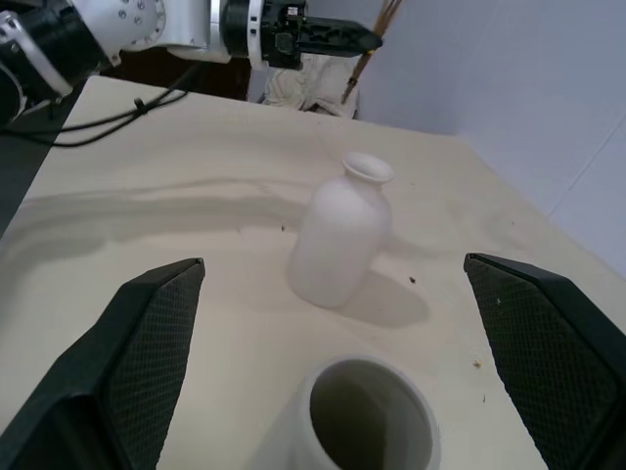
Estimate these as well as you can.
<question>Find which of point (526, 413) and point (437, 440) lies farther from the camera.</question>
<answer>Point (437, 440)</answer>
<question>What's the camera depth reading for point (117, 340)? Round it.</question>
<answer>0.06m</answer>
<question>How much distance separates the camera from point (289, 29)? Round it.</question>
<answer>0.32m</answer>
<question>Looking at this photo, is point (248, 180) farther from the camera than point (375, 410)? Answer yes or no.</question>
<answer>Yes</answer>
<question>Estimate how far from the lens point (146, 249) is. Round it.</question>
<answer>0.38m</answer>
